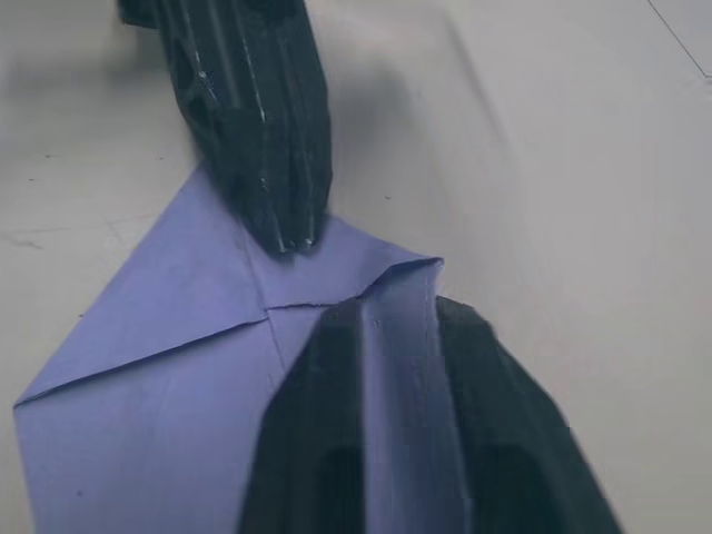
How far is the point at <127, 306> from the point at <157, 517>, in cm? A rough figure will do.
4

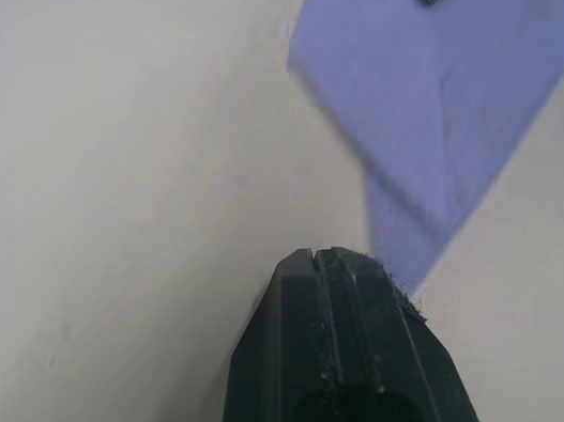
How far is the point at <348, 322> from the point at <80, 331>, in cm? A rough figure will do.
6

